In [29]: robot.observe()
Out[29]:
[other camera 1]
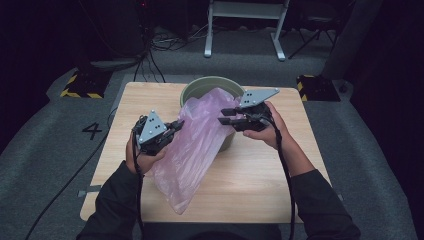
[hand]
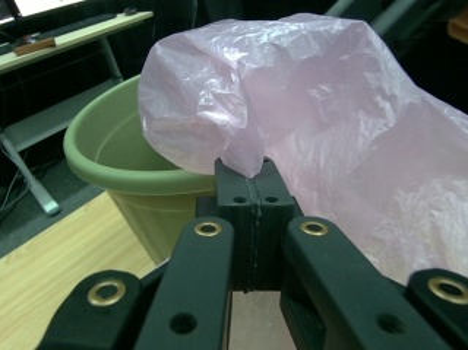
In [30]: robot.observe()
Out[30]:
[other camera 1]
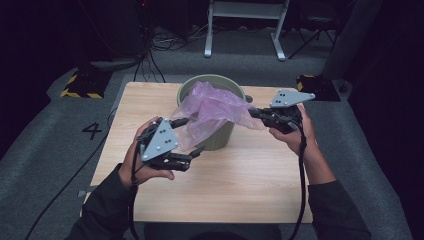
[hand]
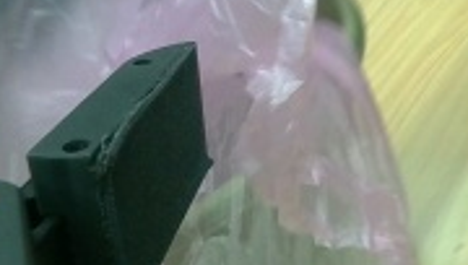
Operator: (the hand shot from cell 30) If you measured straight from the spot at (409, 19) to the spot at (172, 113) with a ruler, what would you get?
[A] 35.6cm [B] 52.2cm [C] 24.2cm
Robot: [B] 52.2cm
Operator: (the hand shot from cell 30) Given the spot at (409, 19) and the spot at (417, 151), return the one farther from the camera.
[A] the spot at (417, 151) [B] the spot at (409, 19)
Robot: [B] the spot at (409, 19)
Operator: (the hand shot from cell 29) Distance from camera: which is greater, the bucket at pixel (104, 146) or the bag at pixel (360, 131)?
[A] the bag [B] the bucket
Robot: [B] the bucket
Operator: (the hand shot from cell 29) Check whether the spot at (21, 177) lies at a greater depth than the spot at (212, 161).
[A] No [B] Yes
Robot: [B] Yes
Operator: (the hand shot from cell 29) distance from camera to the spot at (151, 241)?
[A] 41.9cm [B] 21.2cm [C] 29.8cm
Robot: [B] 21.2cm
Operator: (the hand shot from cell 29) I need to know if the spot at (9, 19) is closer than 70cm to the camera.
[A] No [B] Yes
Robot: [A] No
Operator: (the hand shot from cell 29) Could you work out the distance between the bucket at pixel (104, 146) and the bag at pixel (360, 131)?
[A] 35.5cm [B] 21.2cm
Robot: [B] 21.2cm
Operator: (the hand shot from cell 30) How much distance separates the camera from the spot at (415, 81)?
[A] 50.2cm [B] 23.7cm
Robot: [A] 50.2cm
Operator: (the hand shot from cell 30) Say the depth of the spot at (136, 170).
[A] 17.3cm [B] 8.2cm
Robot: [B] 8.2cm
